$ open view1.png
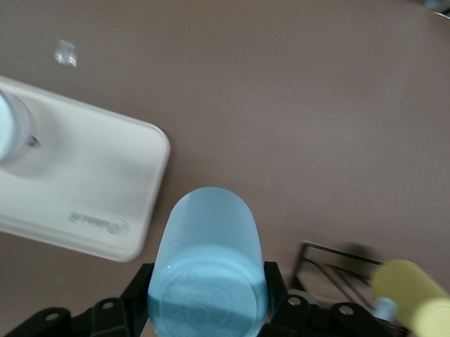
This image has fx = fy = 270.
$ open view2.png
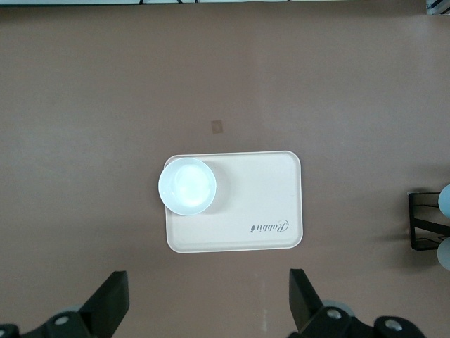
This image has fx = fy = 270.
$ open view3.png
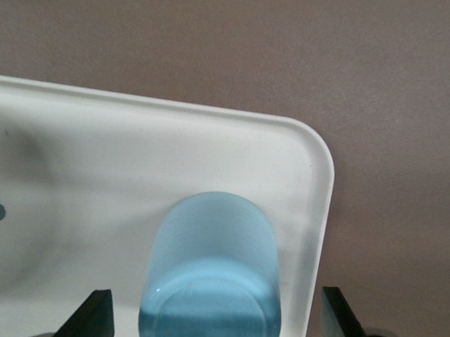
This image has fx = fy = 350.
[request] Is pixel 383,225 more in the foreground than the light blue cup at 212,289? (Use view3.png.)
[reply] no
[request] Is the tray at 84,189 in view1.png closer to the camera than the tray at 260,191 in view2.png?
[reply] yes
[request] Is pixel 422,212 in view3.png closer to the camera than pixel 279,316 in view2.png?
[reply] yes
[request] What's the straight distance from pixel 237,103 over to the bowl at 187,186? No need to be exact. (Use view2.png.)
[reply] roughly 216mm
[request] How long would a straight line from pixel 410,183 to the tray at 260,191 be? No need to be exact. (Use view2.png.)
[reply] roughly 348mm
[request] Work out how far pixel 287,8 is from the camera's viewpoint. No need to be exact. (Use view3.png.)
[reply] roughly 200mm
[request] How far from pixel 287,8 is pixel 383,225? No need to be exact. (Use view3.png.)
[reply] roughly 146mm
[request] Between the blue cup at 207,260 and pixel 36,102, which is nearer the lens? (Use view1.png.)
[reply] the blue cup at 207,260
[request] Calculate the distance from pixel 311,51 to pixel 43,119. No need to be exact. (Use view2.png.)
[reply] roughly 625mm
